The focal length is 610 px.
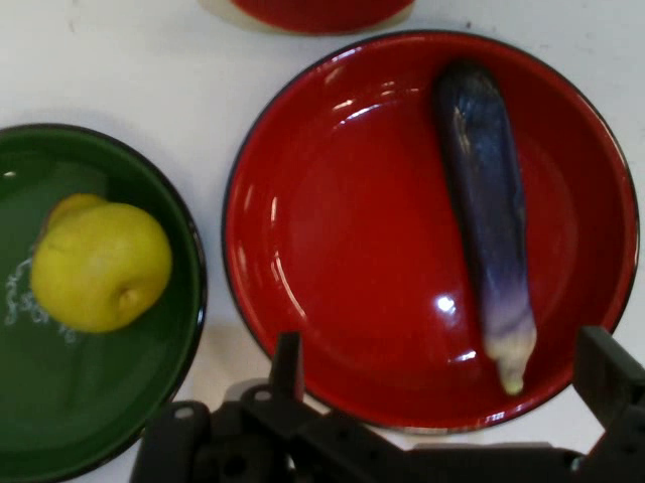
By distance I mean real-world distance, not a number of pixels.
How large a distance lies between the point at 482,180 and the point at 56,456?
305 mm

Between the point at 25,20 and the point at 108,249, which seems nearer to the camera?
the point at 108,249

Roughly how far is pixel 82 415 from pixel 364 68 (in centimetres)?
28.0

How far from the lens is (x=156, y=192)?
38.5 centimetres

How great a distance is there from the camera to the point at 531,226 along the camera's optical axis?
1.276 ft

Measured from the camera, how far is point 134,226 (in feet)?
1.185

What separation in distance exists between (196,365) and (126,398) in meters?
0.046

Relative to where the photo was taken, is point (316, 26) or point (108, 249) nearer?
point (108, 249)

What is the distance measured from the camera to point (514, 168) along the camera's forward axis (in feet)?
1.222

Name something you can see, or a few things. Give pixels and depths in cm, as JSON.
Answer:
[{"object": "red plate", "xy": [344, 221], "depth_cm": 39.6}, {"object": "eggplant", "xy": [488, 211], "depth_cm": 36.6}, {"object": "yellow fruit", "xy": [99, 267], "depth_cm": 34.5}]

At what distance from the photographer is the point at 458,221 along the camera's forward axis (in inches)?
15.15

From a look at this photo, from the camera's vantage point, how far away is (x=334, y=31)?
0.423 m

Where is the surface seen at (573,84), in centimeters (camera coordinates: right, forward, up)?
(16.6, 40.7, 10.4)

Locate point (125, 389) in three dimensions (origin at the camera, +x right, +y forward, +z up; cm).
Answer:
(-12.3, 38.2, -9.3)

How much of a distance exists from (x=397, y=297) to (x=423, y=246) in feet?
0.123

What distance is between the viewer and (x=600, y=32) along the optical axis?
41.2cm

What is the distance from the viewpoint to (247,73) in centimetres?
42.4
